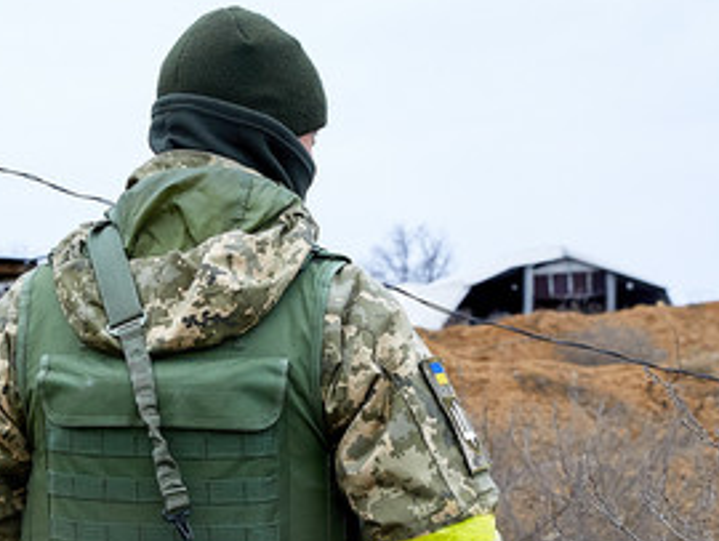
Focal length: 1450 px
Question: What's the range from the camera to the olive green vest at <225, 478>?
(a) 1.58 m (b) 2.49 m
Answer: a

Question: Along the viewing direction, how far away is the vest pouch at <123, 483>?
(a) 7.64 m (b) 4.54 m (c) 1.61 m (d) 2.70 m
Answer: c

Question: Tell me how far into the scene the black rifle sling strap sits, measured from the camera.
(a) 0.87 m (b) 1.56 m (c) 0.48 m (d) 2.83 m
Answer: b

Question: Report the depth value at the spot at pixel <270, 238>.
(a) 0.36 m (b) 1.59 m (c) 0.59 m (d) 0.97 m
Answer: b

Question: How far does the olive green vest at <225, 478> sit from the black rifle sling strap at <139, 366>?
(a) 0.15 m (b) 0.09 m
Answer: a

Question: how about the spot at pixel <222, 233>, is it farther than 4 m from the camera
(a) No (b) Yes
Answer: a

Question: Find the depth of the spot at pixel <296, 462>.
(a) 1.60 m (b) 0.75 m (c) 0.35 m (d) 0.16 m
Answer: a

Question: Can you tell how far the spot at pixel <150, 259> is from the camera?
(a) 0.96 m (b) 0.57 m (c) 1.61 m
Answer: c

